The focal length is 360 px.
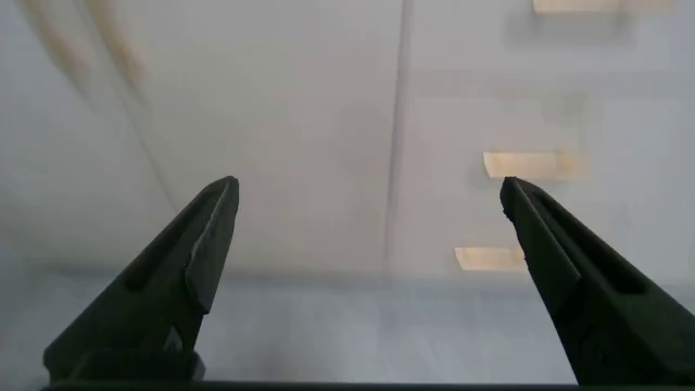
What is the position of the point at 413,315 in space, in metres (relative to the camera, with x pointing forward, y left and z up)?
(0.778, -0.149, -0.267)

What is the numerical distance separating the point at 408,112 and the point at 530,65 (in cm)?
17.5

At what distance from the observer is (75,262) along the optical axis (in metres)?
0.80

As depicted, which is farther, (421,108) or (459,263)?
(459,263)

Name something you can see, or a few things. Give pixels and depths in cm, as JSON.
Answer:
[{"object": "drawer fronts", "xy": [521, 163], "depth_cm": 61.4}]

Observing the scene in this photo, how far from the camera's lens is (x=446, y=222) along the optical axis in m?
0.71

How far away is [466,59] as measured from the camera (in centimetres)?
48.1

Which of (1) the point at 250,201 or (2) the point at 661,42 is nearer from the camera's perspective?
(2) the point at 661,42

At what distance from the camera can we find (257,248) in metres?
0.79

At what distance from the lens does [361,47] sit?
1.569 ft

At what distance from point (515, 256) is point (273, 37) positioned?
2.227 ft

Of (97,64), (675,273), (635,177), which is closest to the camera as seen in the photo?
(97,64)

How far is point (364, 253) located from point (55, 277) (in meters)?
0.74

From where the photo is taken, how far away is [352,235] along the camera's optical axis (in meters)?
0.74

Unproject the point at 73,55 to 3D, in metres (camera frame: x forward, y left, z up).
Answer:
(0.467, 0.358, 0.182)

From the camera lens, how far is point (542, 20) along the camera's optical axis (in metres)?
0.45

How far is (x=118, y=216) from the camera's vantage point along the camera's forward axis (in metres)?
0.68

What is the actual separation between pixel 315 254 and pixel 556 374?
54.6 cm
